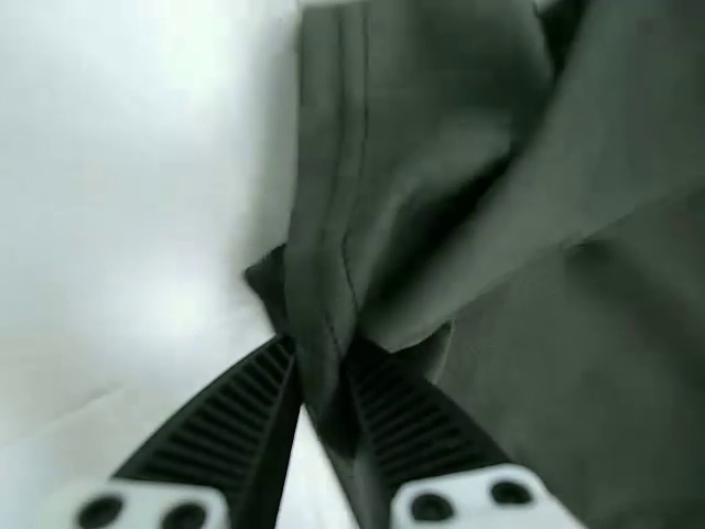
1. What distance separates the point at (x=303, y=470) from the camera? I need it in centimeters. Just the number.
19.8
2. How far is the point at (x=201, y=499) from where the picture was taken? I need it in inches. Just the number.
2.8
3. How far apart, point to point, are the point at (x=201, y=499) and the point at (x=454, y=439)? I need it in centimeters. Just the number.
4.4
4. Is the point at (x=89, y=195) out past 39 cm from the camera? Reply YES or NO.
NO
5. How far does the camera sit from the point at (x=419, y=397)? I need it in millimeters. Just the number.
102
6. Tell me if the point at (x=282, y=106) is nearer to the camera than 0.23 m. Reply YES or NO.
YES
